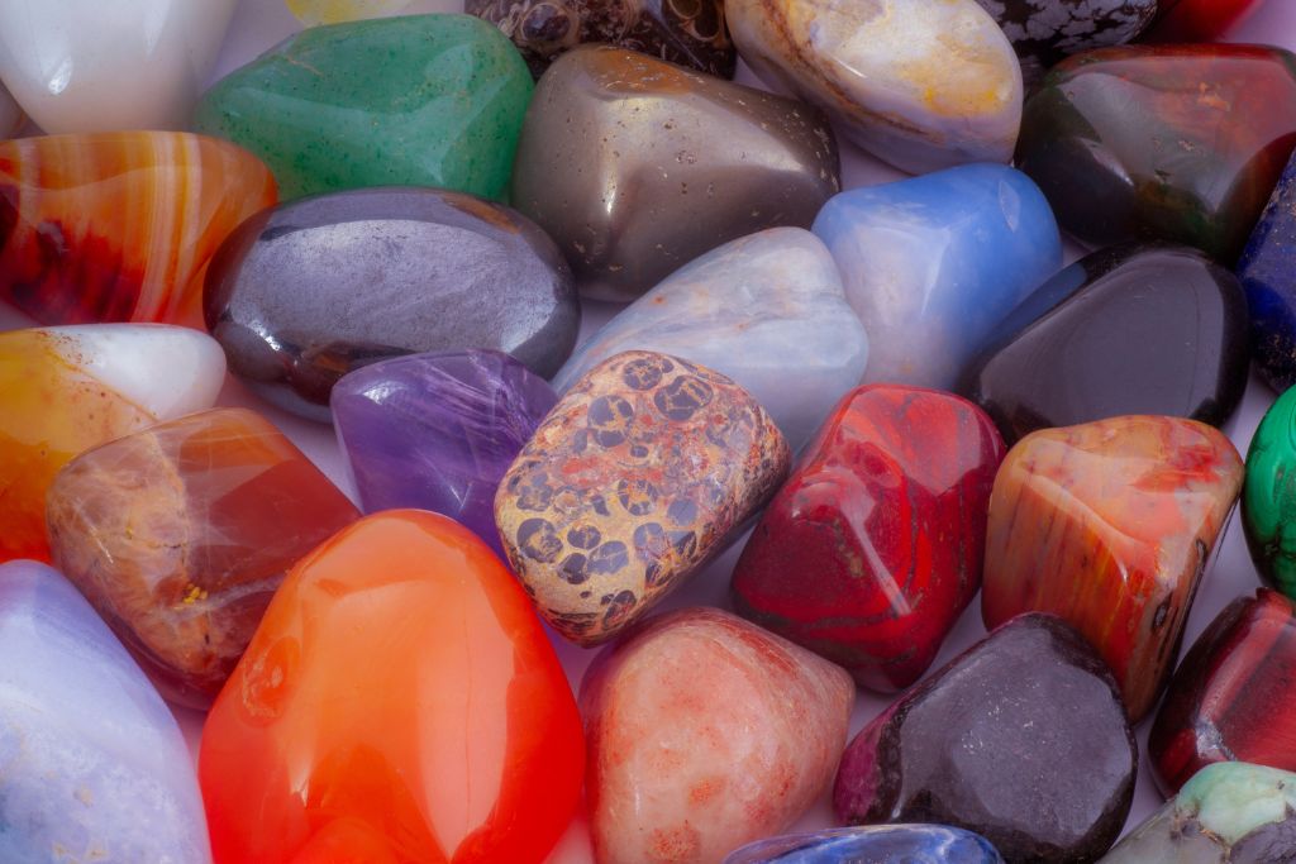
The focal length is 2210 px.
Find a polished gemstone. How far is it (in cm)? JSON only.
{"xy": [384, 289], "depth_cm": 16.0}
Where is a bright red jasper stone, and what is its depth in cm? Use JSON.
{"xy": [876, 533], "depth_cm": 14.6}
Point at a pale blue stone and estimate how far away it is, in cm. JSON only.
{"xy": [751, 327], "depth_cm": 15.9}
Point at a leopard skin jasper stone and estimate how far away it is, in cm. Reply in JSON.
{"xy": [633, 488], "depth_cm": 14.4}
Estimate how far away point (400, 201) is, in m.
0.163
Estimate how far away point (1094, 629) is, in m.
0.146
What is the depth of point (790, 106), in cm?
17.3
